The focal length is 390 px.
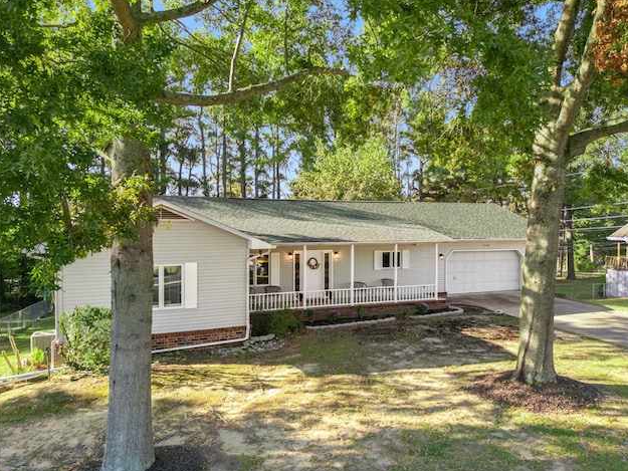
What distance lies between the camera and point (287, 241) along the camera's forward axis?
12.9 meters

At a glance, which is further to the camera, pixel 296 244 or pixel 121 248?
pixel 296 244

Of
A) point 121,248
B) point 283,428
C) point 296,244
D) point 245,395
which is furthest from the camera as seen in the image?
point 296,244

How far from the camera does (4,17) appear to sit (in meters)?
3.39

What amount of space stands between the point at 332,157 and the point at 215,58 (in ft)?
65.6

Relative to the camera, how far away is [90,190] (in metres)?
3.84

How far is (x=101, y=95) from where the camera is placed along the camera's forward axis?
4002 mm

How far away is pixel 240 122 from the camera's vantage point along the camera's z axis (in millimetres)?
9507

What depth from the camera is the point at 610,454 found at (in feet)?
17.1

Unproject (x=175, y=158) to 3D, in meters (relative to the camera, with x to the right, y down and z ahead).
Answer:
(-12.20, -6.81, 34.40)

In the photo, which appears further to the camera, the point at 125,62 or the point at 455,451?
the point at 455,451

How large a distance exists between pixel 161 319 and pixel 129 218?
6847mm

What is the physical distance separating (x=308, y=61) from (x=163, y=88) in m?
4.04

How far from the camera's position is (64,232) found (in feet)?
12.6

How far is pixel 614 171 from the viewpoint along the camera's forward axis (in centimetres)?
910

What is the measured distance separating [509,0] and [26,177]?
346 inches

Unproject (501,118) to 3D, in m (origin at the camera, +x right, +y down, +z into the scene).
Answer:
(2.69, -1.69, 5.57)

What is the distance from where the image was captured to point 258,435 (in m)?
6.01

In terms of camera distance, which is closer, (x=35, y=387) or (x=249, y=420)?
(x=249, y=420)

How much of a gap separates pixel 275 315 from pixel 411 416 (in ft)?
20.1

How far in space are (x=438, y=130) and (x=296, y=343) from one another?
7.00 metres

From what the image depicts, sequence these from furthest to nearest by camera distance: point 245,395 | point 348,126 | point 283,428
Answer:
point 348,126, point 245,395, point 283,428

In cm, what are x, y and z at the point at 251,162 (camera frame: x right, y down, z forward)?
(-530, -625, 3323)
